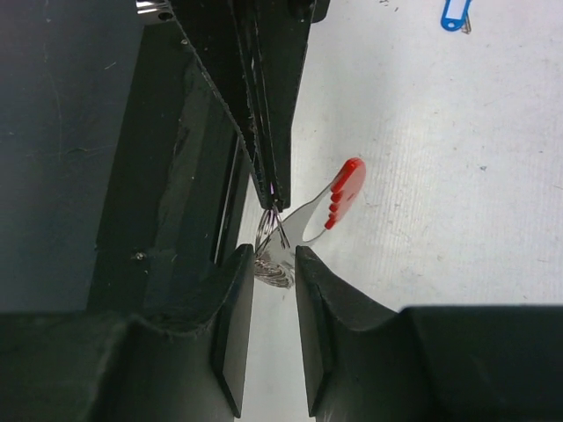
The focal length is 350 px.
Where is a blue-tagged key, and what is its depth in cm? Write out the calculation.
Location: (454, 17)
Opposite edges: (443, 13), (466, 16)
Span in the image = √((466 - 443)² + (16 - 13)²) = 23 px
True span ≈ 2.3 cm
Depth = focal length × true span / span in the image = 350 × 2.3 / 23 = 35.0 cm
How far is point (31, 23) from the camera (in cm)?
43.3
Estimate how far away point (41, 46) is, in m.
0.426
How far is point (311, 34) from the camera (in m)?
0.368
